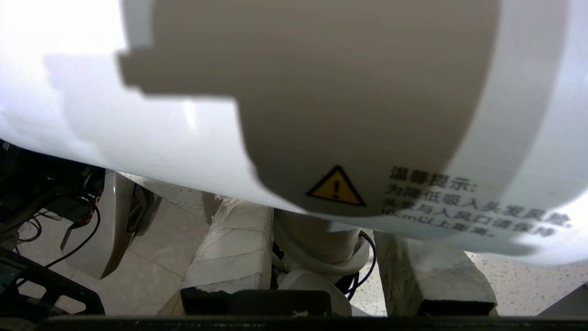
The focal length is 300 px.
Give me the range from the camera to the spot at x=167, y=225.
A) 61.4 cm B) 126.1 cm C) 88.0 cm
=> B) 126.1 cm
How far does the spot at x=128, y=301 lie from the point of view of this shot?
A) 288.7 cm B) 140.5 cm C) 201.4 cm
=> B) 140.5 cm
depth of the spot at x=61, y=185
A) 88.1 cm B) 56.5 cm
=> A) 88.1 cm
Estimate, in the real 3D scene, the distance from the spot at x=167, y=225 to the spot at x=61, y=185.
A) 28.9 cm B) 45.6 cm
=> B) 45.6 cm
